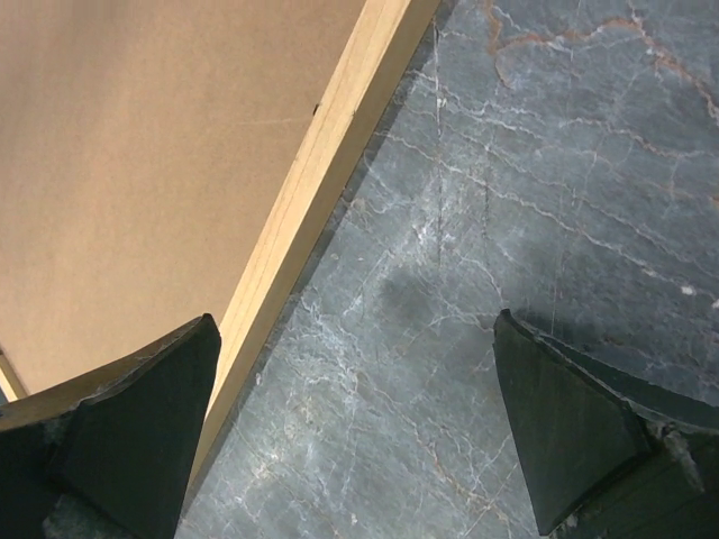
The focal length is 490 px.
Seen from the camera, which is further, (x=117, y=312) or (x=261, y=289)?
(x=117, y=312)

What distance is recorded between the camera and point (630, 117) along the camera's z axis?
12.7cm

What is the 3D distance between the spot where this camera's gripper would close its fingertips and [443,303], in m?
0.034

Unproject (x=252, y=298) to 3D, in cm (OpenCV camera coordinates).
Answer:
(-4.4, 1.2, 20.2)

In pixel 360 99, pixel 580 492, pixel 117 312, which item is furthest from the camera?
pixel 117 312

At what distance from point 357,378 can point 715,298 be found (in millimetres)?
119

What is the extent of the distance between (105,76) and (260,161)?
0.124 m

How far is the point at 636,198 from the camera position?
0.128 meters

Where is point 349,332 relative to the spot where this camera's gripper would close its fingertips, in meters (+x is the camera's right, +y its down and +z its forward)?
(-0.002, 0.007, 0.040)

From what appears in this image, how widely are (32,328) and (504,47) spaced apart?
14.20 inches

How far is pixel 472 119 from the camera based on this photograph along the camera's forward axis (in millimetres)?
151

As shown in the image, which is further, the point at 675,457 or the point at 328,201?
the point at 328,201

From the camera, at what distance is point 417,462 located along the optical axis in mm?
178

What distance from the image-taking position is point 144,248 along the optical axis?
0.827ft

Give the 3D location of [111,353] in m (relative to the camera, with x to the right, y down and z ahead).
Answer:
(-0.146, 0.049, 0.284)

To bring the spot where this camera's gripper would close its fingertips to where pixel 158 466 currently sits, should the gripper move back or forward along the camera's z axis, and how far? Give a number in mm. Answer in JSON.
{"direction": "back", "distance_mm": 44}

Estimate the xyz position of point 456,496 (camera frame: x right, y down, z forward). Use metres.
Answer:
(0.034, 0.080, 0.170)

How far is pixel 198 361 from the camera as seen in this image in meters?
0.130

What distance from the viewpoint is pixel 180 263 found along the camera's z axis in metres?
0.235

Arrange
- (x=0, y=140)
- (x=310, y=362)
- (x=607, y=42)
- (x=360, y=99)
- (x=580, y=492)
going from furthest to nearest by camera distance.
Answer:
(x=0, y=140), (x=310, y=362), (x=360, y=99), (x=607, y=42), (x=580, y=492)

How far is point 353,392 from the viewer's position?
192 millimetres

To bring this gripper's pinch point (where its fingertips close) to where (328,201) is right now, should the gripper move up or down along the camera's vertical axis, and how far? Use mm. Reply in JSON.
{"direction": "up", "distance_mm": 43}

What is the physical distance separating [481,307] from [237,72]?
0.135 meters

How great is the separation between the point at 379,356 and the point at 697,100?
4.89 inches

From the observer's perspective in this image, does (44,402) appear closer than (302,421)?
Yes

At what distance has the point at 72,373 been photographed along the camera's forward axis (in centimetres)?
31.7

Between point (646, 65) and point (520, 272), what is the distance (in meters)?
0.064
